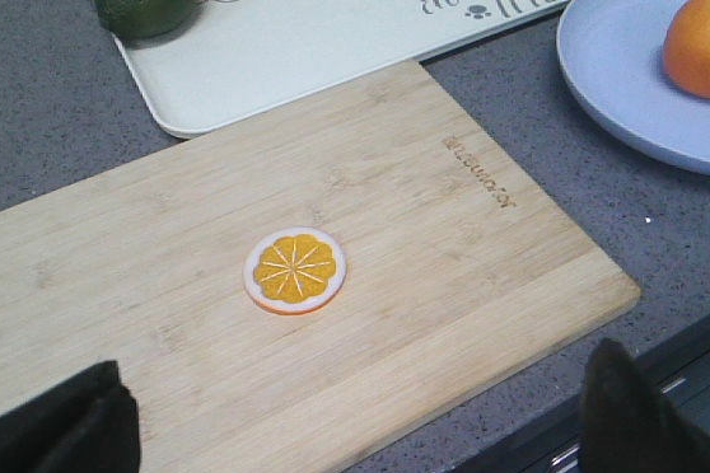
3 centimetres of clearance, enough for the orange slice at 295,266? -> No
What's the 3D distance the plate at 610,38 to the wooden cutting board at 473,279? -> 24.8 centimetres
